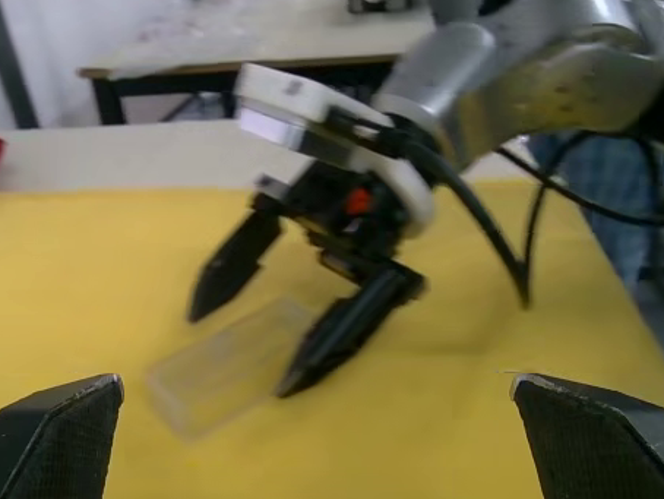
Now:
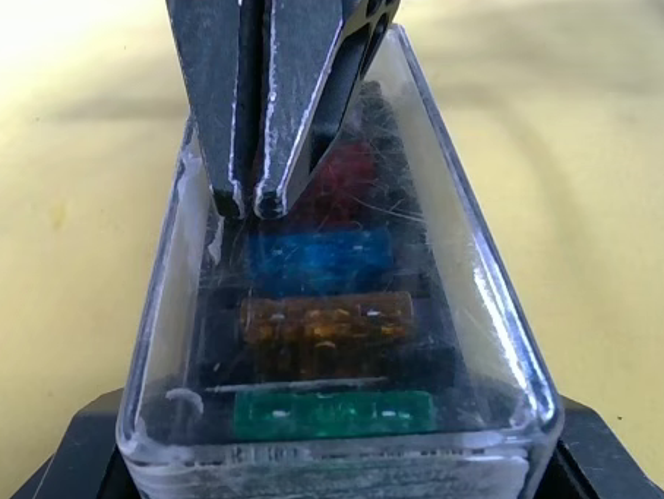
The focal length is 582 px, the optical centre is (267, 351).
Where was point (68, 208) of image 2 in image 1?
[201, 464]
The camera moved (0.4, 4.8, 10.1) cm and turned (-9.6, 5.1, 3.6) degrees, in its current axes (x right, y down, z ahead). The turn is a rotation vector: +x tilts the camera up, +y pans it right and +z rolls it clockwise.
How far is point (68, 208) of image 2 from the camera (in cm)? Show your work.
Match in image 1: (201, 464)
Lens distortion: small
With the camera's turn undone = (201, 464) rotated by (9.6, -5.1, -3.6) degrees = (154, 371)
Parallax in y = 371 - 208 = 163 px
Pixels from centre = 371 - 351 = 20 px
Depth = (focal length × move down - pixels from centre × move ahead) / parallax = (582 × 4.8 - 20 × 10.1) / 163 = (2793.6 - 202) / 163 = 2591.6 / 163 = 15.9 cm
